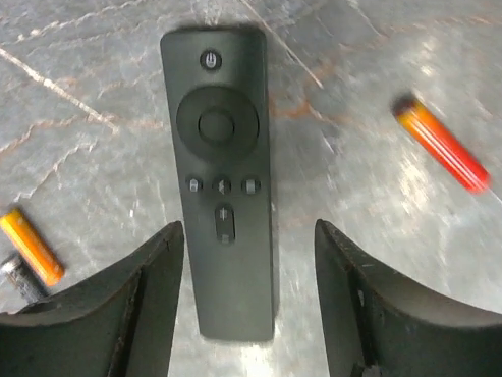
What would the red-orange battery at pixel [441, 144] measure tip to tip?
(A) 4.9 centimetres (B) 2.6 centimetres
(A)
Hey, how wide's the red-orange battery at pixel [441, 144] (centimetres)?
1.0 centimetres
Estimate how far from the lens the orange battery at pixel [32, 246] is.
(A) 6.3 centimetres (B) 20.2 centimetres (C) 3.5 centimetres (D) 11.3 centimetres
(B)
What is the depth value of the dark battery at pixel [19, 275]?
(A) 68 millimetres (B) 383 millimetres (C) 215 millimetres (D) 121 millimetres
(C)
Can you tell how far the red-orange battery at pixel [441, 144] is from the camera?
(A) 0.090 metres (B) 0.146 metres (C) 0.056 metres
(B)
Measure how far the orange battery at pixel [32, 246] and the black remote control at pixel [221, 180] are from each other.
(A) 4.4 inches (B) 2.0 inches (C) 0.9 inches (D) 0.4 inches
(A)
